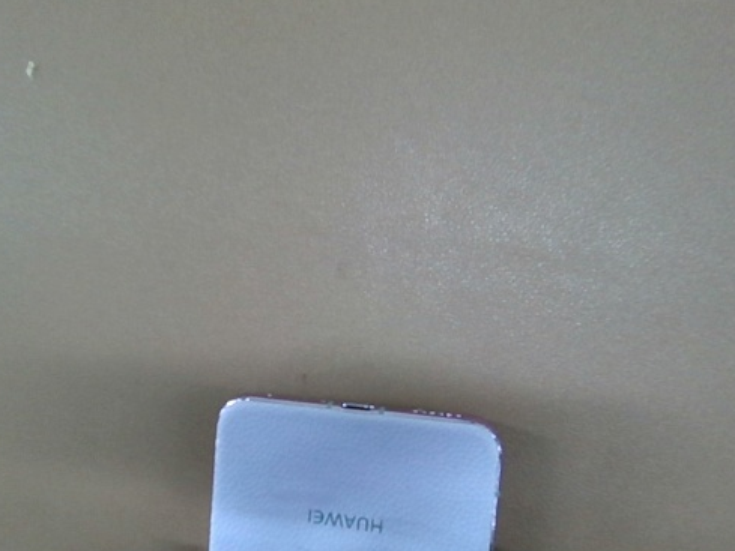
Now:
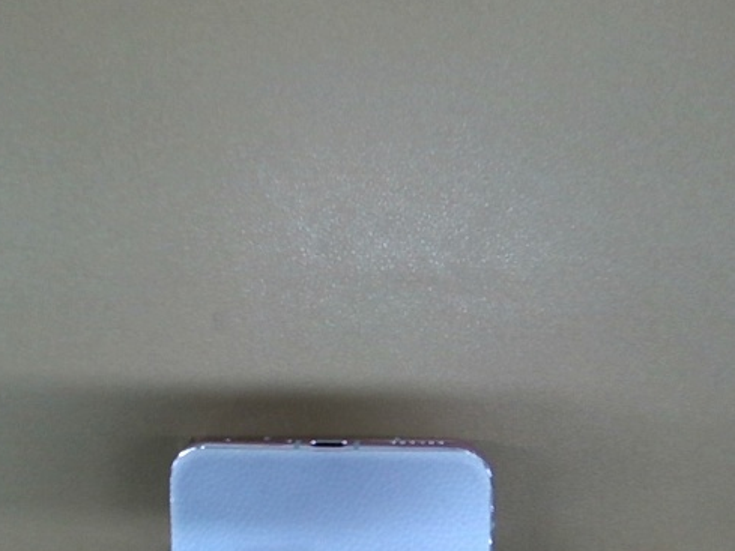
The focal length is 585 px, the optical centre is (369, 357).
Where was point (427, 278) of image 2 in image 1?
[538, 254]
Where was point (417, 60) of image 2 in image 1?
[557, 48]
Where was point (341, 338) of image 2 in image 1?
[451, 300]
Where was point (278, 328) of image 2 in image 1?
[394, 284]
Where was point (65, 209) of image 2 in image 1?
[222, 157]
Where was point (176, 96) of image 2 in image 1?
[331, 65]
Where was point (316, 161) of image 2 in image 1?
[449, 135]
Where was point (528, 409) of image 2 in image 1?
[619, 389]
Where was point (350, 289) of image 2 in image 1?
[465, 256]
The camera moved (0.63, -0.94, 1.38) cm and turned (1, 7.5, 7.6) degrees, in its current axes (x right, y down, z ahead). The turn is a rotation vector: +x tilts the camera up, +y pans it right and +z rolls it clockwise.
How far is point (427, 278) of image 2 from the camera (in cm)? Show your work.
Same point in image 1: (538, 254)
Lens distortion: small
With the camera's turn undone = (538, 254) rotated by (-1, -7.5, -7.6) degrees = (444, 251)
Parallax in y = 251 - 278 = -27 px
Pixels from centre = 251 - 357 = -106 px
Depth = (focal length * move down - pixels from centre * move ahead) / parallax = (585 * (-0.94) - (-106) * 1.38) / (-27) = (-549.9 - (-146.28)) / (-27) = -403.62 / (-27) = 14.9 cm
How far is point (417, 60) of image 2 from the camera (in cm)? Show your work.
Same point in image 1: (557, 48)
Lens distortion: small
With the camera's turn undone = (557, 48) rotated by (-1, -7.5, -7.6) degrees = (435, 53)
Parallax in x = 435 - 417 = 18 px
Pixels from centre = 435 - 369 = 66 px
Depth = (focal length * move right - pixels from centre * move ahead) / parallax = (585 * 0.63 - 66 * 1.38) / 18 = (368.55 - 91.08) / 18 = 277.47 / 18 = 15.4 cm
